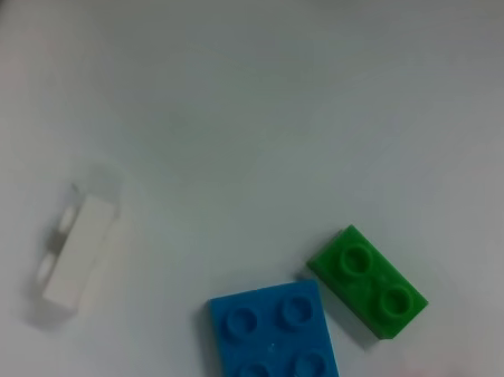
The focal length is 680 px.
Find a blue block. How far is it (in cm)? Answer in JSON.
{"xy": [270, 330], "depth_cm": 18.8}
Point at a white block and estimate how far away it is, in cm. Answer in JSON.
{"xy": [67, 281], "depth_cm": 18.5}
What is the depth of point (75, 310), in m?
0.183
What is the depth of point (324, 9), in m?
0.211
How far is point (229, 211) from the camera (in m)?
0.202
